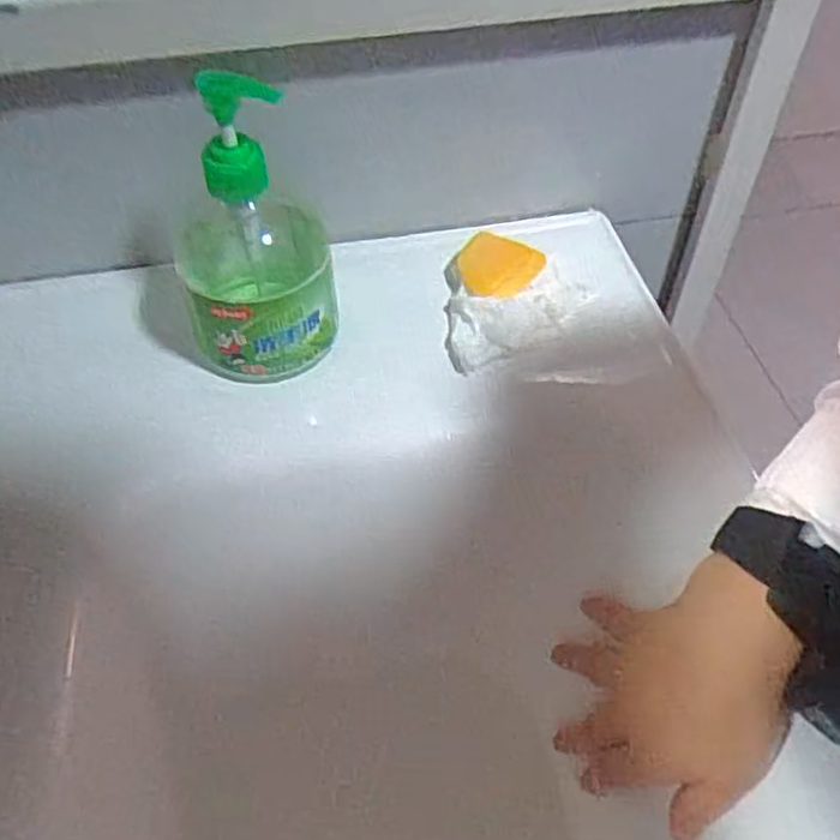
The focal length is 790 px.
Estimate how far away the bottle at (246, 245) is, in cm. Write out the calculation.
Edges: (201, 70), (289, 378)
True span ≈ 17.1 cm
Span in the image = √((289 − 201)² + (378 − 70)²) = 320 px
Distance from the camera = focal length × true span / span in the image = 790 × 17.1 / 320 = 42.2 cm
